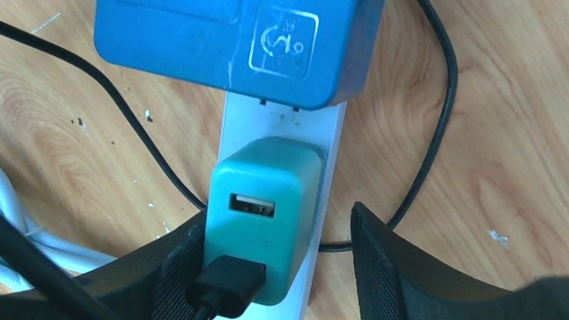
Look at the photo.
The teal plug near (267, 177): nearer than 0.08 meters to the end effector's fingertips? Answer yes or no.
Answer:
yes
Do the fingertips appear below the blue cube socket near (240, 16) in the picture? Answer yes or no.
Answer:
yes
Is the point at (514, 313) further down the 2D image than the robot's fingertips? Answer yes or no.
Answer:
yes
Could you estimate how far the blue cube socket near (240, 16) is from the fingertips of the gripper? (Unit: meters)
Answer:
0.082 meters
